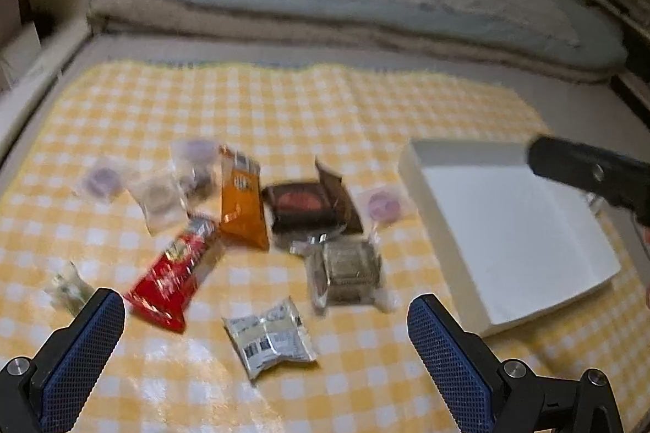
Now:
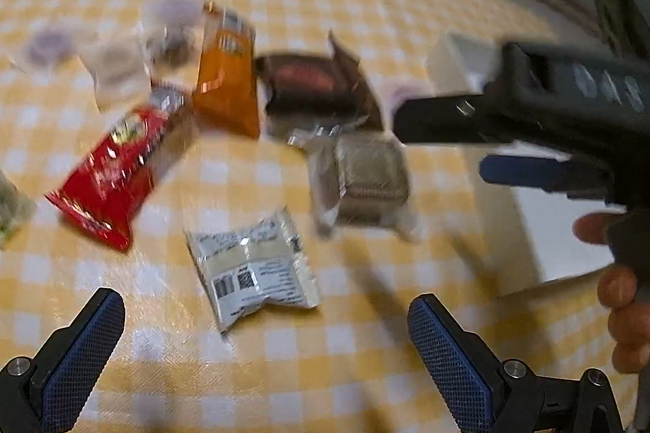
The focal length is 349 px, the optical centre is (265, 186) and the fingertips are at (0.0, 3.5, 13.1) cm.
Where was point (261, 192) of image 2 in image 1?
[273, 288]
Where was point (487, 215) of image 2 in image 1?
[452, 283]
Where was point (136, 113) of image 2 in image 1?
[181, 238]
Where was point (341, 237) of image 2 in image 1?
[332, 314]
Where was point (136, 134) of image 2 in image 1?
[183, 253]
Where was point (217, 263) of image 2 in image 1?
[245, 336]
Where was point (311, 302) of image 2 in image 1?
[311, 357]
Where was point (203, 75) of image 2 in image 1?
[225, 208]
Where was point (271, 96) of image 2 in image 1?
[274, 218]
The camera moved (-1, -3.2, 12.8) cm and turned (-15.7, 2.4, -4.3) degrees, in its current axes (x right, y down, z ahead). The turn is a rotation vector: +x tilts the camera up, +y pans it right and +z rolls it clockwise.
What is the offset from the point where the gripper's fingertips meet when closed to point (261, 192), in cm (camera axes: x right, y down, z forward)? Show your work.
Match in image 1: (273, 288)
Lens distortion: small
With the camera's turn undone = (273, 288) rotated by (15.7, -2.4, 4.3) degrees = (254, 189)
Disparity in x = 254 − 261 = -7 px, too small to triangulate
Estimated depth ≈ 29.3 cm
Right of the camera = (x − centre x) × depth ÷ focal length = (261 − 265) × 29.3 ÷ 349 = -0.3 cm
Down from the camera = (y − centre y) × depth ÷ focal length = (192 − 186) × 29.3 ÷ 349 = 0.5 cm
Offset = (right, down, depth) − fingertips = (-0.3, 0.5, 29.3) − (0.0, 3.5, 13.1) = (-0.3, -3.0, 16.2) cm
Would the fingertips close on that exact spot? no
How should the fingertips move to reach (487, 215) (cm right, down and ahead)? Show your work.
Match in image 1: (452, 283)
Lens distortion: too large to triangulate
Estimated depth ≈ 28.7 cm
Right of the camera ≈ 21.5 cm
Down from the camera ≈ 2.8 cm
Offset = (right, down, depth) − fingertips = (21.5, 2.8, 28.7) − (0.0, 3.5, 13.1) = (21.5, -0.7, 15.6) cm
Would the fingertips close on that exact spot? no
